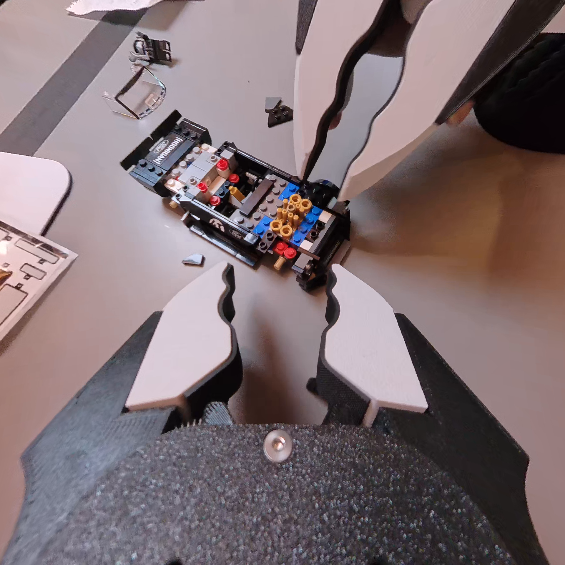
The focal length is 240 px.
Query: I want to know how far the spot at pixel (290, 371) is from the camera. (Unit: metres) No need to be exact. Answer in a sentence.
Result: Relative to the camera, the spot at pixel (290, 371) sits at a depth of 0.15 m.
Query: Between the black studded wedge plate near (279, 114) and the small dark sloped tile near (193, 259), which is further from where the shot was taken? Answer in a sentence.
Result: For the small dark sloped tile near (193, 259) versus the black studded wedge plate near (279, 114), the deeper object is the black studded wedge plate.
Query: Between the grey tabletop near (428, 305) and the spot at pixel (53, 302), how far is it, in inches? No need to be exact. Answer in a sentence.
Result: The spot at pixel (53, 302) and the grey tabletop near (428, 305) are 10 in apart.
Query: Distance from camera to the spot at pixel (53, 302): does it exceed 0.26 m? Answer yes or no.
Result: no
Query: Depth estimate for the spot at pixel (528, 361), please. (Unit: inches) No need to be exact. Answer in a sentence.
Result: The z-distance from the camera to the spot at pixel (528, 361) is 6 in.
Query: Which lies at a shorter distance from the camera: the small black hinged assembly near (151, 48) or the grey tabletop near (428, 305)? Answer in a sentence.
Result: Between the small black hinged assembly near (151, 48) and the grey tabletop near (428, 305), the one that comes first in depth is the grey tabletop.
